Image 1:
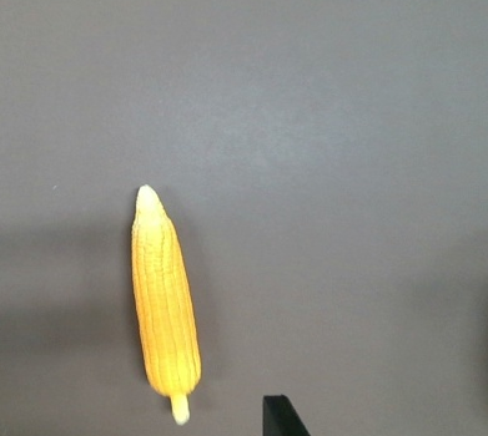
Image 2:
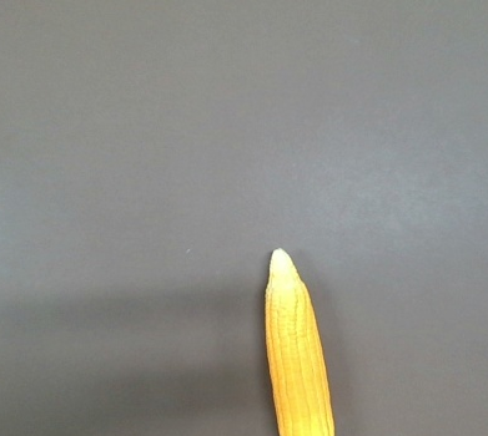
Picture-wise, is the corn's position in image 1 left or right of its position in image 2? left
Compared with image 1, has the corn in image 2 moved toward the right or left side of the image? right
